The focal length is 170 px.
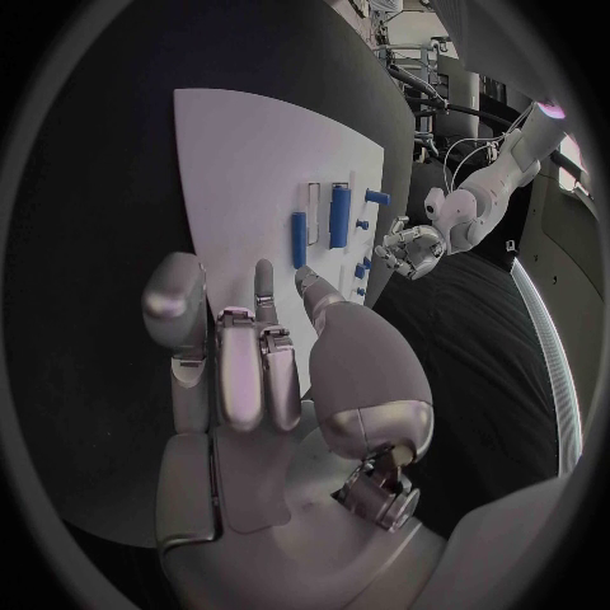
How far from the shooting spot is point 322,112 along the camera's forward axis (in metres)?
0.148

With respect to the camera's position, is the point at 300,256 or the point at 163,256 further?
the point at 300,256

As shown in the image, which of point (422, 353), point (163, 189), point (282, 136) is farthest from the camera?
point (422, 353)

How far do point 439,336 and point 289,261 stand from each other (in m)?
1.204

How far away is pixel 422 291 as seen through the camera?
3.959ft

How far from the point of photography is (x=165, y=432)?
12.8cm

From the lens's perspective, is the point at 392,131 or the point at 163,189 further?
the point at 392,131

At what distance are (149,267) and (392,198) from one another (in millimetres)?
544

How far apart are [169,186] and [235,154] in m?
0.051

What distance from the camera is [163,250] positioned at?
0.305 feet

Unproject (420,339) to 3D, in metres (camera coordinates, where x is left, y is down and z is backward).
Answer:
(-0.750, 0.179, -0.912)

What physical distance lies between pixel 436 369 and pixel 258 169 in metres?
1.114

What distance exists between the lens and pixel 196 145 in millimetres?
81

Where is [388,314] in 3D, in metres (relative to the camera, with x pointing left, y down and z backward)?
(-0.595, 0.055, -1.070)

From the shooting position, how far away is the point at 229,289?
0.465ft

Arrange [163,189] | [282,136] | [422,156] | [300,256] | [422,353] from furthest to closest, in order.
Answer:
[422,156], [422,353], [300,256], [282,136], [163,189]

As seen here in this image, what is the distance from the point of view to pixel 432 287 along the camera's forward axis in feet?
4.051

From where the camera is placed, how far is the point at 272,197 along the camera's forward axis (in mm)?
143

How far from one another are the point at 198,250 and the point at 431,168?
4.848ft

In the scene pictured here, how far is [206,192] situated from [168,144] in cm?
3.9

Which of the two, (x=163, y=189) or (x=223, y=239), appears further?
(x=223, y=239)

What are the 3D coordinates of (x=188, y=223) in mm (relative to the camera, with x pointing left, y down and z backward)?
(78, -45, -99)

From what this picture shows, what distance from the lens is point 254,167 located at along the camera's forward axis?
0.120 meters
